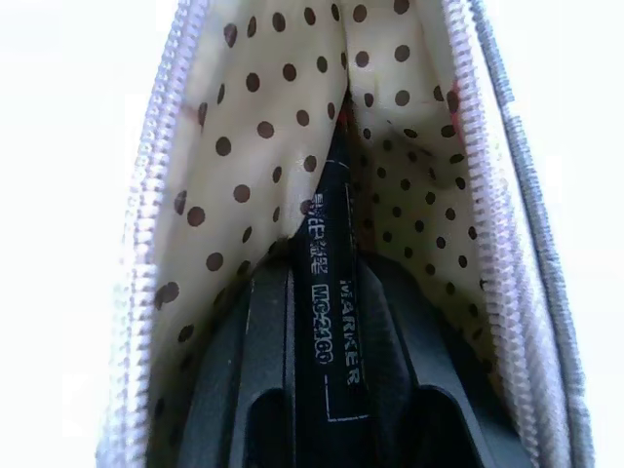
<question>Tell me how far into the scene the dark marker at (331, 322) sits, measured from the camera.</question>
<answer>About 8.3 centimetres.</answer>
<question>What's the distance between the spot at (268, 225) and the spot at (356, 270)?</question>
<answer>About 2.2 centimetres.</answer>
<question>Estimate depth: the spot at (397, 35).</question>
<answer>About 9.2 centimetres.</answer>
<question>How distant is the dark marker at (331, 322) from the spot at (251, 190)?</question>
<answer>About 3.3 centimetres.</answer>
